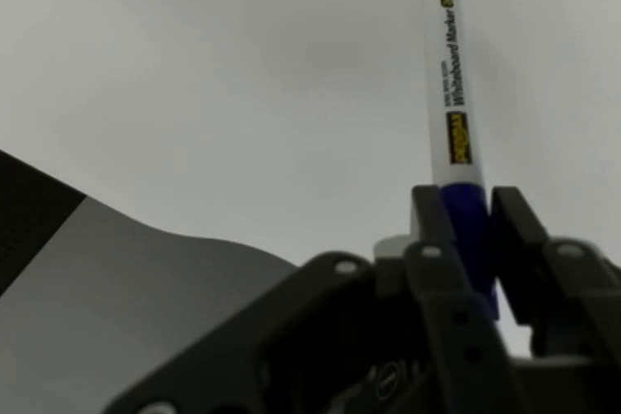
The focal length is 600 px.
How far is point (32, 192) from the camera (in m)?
0.611
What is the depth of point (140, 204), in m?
0.375
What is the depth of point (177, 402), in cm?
8.5
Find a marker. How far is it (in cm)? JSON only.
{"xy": [451, 113], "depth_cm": 18.1}
